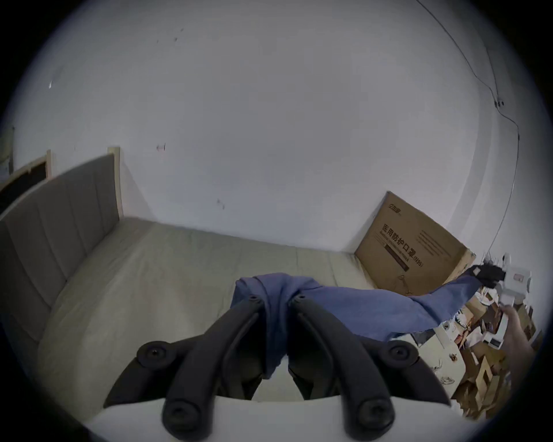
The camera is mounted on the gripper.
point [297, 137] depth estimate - 656mm
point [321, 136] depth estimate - 663mm
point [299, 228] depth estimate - 894mm
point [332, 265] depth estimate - 871mm
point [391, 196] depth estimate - 849mm
